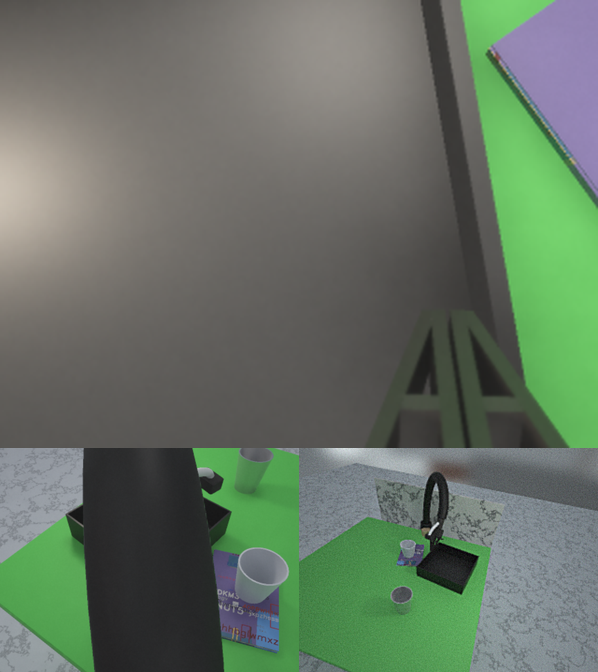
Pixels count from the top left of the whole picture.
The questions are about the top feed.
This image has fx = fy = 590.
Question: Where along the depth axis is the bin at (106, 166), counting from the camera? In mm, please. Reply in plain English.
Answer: In this image, the depth of the bin at (106, 166) is roughly 198 millimeters.

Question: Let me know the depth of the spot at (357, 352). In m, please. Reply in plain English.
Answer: The range from the camera to the spot at (357, 352) is 0.185 meters.

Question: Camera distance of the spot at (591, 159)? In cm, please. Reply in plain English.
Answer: Along the camera's viewing axis, the spot at (591, 159) is 16.1 centimeters out.

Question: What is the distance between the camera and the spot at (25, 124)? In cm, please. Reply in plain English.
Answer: In camera coordinates, the spot at (25, 124) has a depth of 20.3 centimeters.

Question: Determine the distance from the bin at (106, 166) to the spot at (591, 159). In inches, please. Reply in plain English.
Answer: As the crow flies, the bin at (106, 166) to the spot at (591, 159) is 5.9 inches.

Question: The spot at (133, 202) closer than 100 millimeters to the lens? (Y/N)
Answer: N

